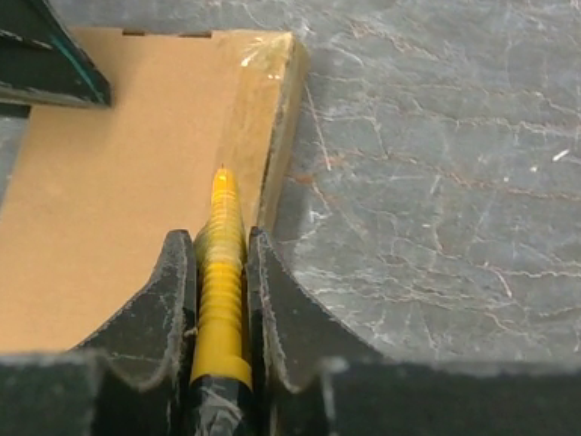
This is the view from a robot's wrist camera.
Along the camera's viewing axis, the spot at pixel (166, 350) is 80 mm out.
Along the camera's viewing axis, the spot at pixel (515, 8) is 293 mm out.
Along the camera's viewing axis, the spot at pixel (574, 122) is 275 mm out.
Along the camera's viewing axis, the spot at pixel (491, 389) is 36 mm out.
Along the camera's viewing axis, the spot at pixel (165, 112) is 272 mm out.
Along the camera's viewing axis, the spot at pixel (293, 79) is 277 mm out.
Measured point to point, the spot at pixel (515, 8) and the spot at pixel (166, 350) are 276 mm apart.
